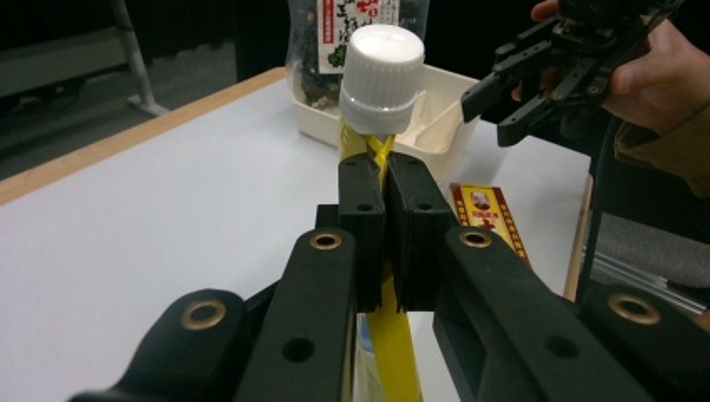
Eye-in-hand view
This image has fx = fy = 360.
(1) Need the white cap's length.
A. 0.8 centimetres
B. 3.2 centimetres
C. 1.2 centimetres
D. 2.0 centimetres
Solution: B. 3.2 centimetres
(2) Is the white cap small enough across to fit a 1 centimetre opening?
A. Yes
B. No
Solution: B. No
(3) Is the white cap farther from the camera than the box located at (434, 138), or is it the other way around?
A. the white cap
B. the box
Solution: B. the box
